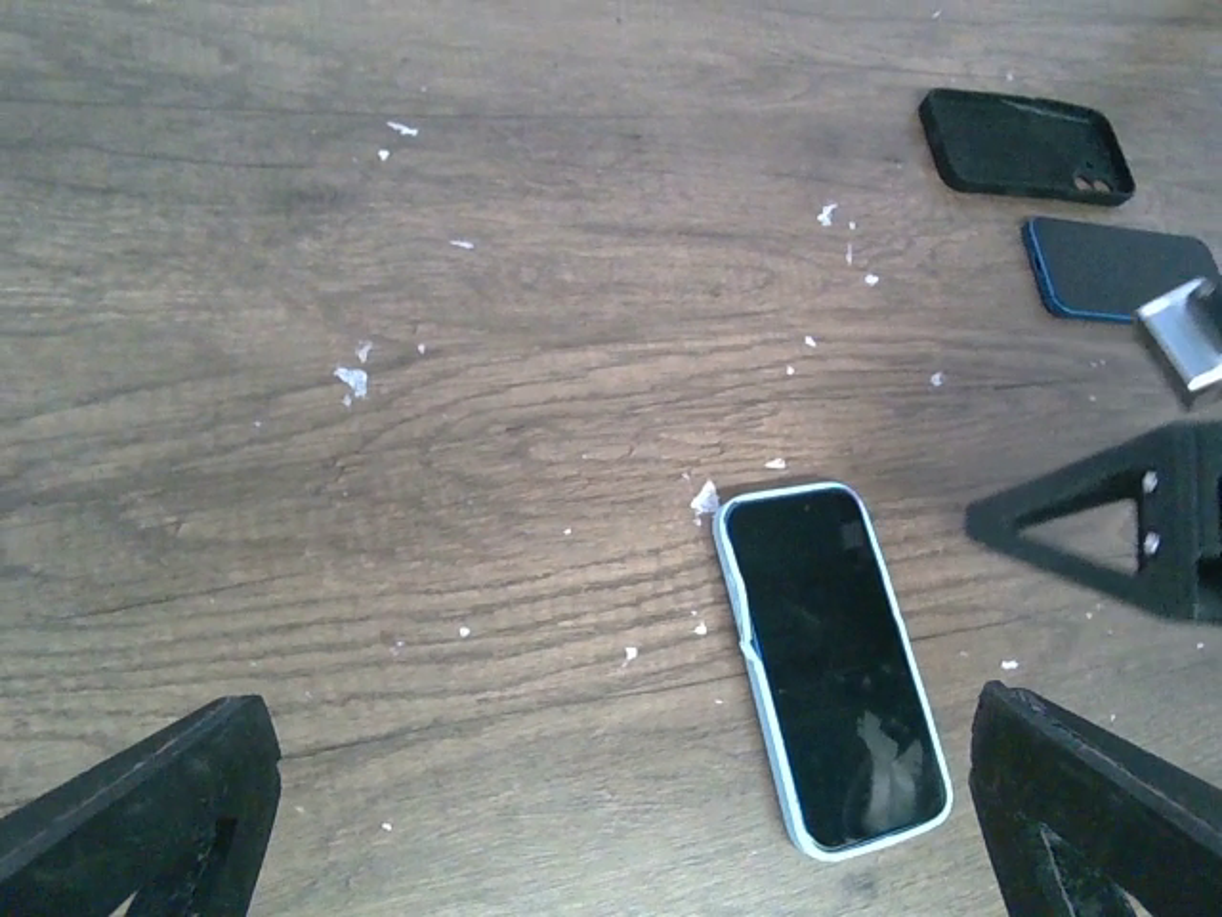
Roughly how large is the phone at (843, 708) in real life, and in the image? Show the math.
True span ≈ 15.2 cm
Endpoints: (789, 488), (878, 846)
Span in the image = √((878 - 789)² + (846 - 488)²) = 369 px
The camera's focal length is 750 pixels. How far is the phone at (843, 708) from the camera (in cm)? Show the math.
Depth = focal length · true span / span in the image = 750 · 15.2 / 369 = 30.9 cm
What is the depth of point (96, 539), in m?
0.27
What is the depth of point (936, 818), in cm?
30.9
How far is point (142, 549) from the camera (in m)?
0.27
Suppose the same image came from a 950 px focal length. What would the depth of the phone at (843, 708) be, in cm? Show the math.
Depth = focal length · true span / span in the image = 950 · 15.2 / 369 = 39.1 cm
